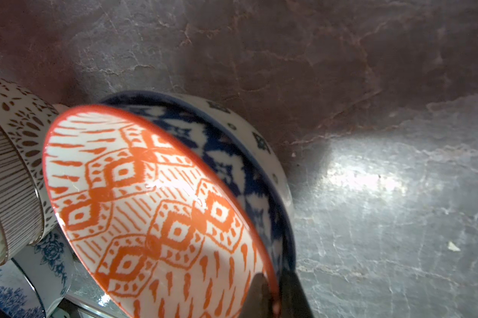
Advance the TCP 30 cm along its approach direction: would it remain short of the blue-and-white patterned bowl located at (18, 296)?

no

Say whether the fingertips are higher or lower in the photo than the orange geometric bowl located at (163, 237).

lower

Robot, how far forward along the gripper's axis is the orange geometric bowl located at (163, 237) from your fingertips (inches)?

1.7 in

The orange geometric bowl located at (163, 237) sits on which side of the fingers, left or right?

left

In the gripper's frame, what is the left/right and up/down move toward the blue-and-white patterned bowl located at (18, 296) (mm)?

264 mm left and 165 mm down

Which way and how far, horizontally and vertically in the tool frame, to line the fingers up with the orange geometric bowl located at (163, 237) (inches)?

2.4 in left and 0.8 in down

